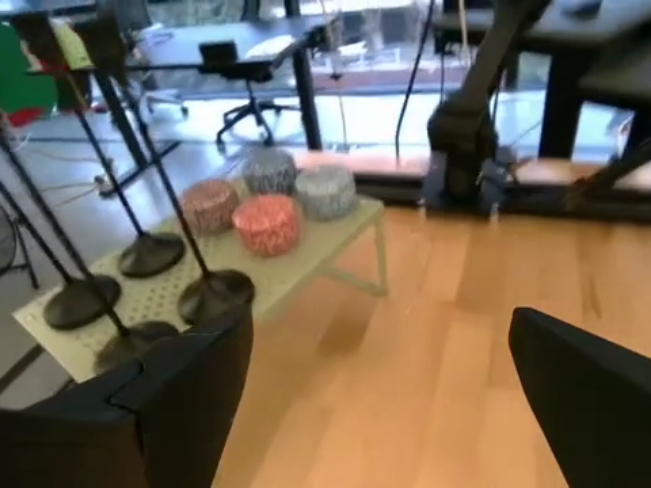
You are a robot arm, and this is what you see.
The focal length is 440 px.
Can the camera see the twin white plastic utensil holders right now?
No.

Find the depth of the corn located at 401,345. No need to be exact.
Corn not found.

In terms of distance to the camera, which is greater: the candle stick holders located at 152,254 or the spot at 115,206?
The spot at 115,206.

